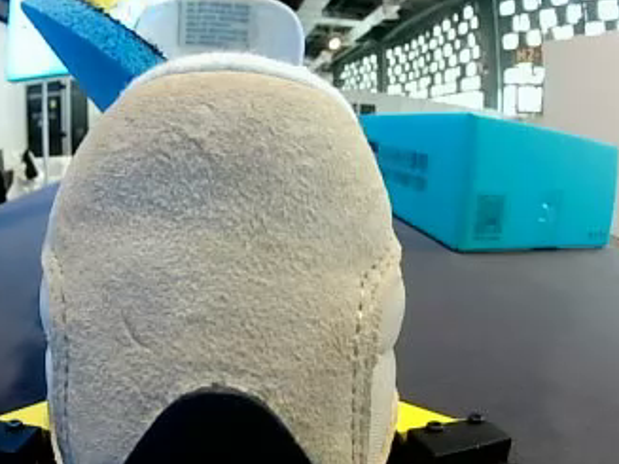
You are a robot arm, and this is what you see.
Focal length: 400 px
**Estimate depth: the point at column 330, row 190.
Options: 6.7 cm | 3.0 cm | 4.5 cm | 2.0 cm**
6.7 cm

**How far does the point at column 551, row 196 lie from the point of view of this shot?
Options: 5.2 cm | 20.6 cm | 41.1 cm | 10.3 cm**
41.1 cm

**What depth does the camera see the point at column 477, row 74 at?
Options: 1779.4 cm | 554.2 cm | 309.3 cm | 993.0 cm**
554.2 cm

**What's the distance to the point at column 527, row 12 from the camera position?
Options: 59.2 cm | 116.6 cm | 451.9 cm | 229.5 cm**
451.9 cm

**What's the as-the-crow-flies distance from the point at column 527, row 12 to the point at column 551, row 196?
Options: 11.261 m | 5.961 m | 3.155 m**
5.961 m

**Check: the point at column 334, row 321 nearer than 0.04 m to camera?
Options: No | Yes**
No

